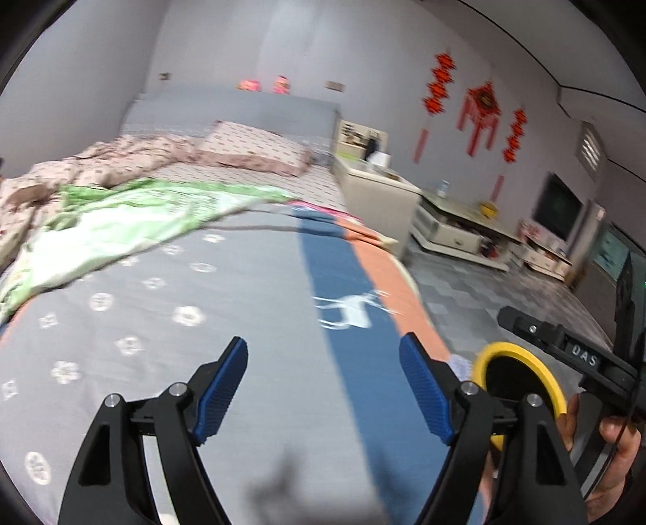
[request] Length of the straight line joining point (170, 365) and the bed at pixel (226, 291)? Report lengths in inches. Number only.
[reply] 7.1
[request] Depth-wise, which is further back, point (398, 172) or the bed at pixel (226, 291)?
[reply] point (398, 172)
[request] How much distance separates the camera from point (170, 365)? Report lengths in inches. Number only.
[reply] 10.8
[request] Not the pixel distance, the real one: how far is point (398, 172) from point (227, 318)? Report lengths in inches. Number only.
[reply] 95.1
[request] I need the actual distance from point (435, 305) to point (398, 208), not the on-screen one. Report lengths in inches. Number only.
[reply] 25.8
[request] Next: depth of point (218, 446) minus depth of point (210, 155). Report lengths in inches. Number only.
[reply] -45.9
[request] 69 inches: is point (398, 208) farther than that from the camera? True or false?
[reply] False
